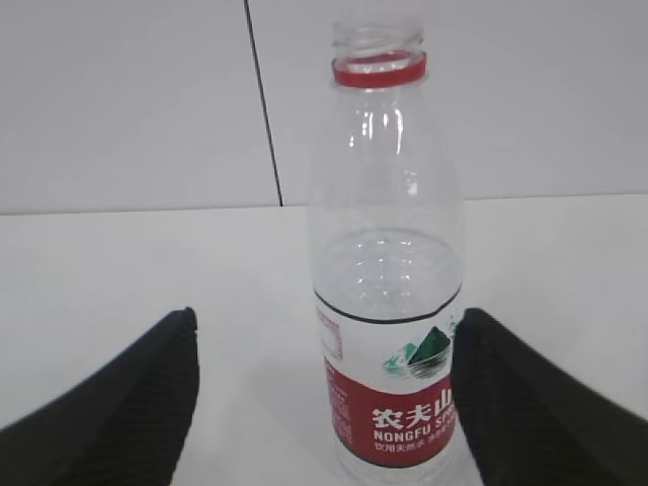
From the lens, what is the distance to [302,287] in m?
0.424

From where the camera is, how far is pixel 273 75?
1.562ft

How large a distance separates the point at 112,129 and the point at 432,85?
33.3 cm

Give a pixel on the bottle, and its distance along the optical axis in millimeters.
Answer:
(390, 305), 188 millimeters

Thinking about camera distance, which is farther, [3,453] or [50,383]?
[50,383]

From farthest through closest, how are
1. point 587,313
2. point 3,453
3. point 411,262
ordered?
point 587,313 → point 411,262 → point 3,453

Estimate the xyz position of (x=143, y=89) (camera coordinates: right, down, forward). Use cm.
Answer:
(-18.3, -13.6, 50.0)

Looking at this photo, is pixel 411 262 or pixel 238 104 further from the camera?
pixel 238 104

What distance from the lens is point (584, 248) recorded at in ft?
1.383

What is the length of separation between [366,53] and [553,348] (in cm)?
26.7

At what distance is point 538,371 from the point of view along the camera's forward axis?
8.5cm

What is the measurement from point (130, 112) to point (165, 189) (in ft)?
0.304

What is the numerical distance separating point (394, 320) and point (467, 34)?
331mm

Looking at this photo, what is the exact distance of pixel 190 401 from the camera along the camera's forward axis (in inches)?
4.24

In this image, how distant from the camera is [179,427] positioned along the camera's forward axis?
100 millimetres

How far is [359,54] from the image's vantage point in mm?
158

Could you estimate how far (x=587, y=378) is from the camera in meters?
0.315

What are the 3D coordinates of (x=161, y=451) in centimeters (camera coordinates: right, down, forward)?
(-3.0, 4.1, 9.2)
